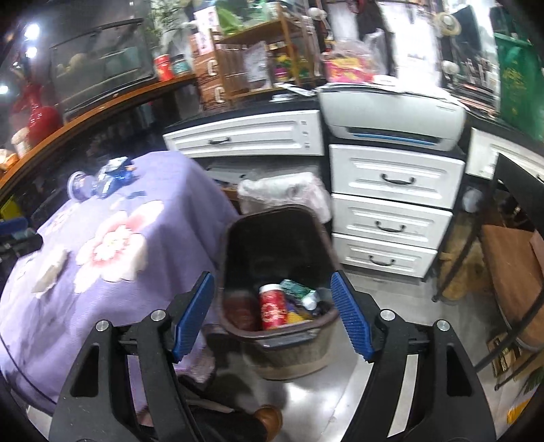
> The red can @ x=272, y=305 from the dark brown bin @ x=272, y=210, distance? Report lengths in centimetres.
24.3 centimetres.
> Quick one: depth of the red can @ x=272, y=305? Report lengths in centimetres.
50.8 centimetres.
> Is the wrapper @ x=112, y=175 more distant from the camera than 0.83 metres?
No.
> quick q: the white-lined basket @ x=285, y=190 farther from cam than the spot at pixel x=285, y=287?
Yes.
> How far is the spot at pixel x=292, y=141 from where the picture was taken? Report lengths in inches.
25.0 inches.
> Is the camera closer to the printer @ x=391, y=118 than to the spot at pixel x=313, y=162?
Yes.
